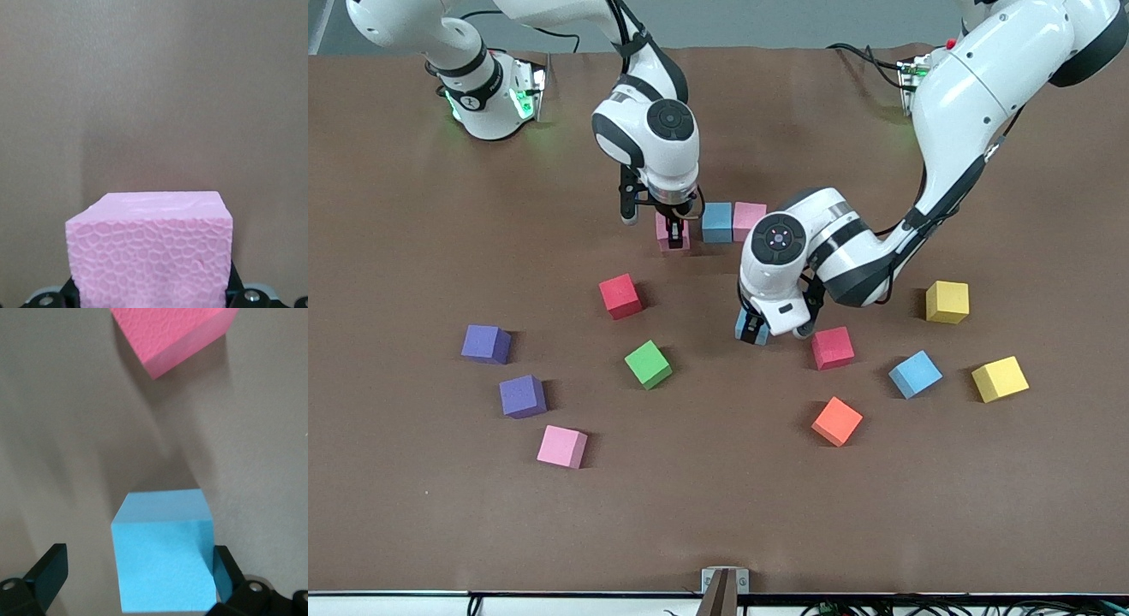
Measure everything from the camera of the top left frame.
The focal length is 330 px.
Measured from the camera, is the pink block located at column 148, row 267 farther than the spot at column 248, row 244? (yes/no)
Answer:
No
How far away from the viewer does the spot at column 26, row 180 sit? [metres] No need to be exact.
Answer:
It's roughly 0.19 metres from the lens.
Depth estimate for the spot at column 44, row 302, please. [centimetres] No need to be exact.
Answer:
It's 12 centimetres away.
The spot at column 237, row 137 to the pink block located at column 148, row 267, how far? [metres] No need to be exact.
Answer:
Estimated: 0.09 metres.
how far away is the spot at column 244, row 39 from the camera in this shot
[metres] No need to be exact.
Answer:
That's 0.17 metres.
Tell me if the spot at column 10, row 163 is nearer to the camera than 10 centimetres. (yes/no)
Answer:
No
